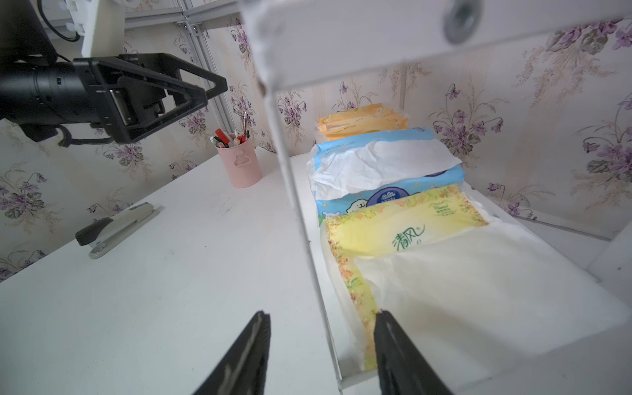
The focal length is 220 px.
At what distance from the camera does the pink cup seen at (241, 167) appear (cm)? Tell me briefly.
=> Maybe 59.8cm.
Which is farther out, the spot at pixel (76, 161) or the spot at pixel (516, 201)? Answer in a sentence.
=> I'd go with the spot at pixel (76, 161).
Can you tell if the spot at pixel (305, 327) is closer to the camera than the spot at pixel (551, 178)? (yes/no)
=> yes
Of the spot at pixel (371, 153) and the spot at pixel (74, 194), which sits deeper in the scene? Answer in a sentence.
=> The spot at pixel (74, 194) sits farther back.
Checking: how far is the spot at pixel (416, 112) from my camera right now (cm)? Tell me briefly.
=> Estimated at 47.5cm.
How far is it from the pink cup seen at (241, 167) over to the spot at pixel (76, 161) (cm)? Tell me briefly.
=> Straight line: 41.8cm.
Using depth, how far is the spot at pixel (371, 153) from the spot at pixel (305, 327) (cm)? Tell me briefly.
=> Roughly 26.2cm in a straight line.
